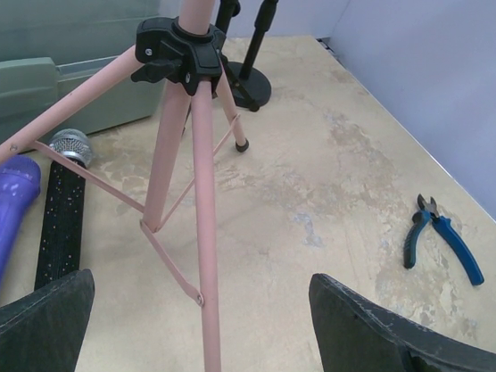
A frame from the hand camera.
In a depth image where larger numbers mean farther from the camera, which would have the larger value, the pink metal tripod leg @ (116, 71) or the purple microphone @ (16, 176)?
The purple microphone
Which way does the pink metal tripod leg @ (116, 71) travel if it's shoved outward, away from the photo's middle, right or left?
Left
To keep the purple microphone @ (16, 176) in view, which half of the photo should you cover, the left or right?
Right
Which direction, right or left, would you tug the purple microphone @ (16, 176) to get it farther from the middle of the image?
Left
Cutting away the image from the bottom up, is the pink metal tripod leg @ (116, 71) gone before the black silver-headed microphone @ (58, 260)?
No
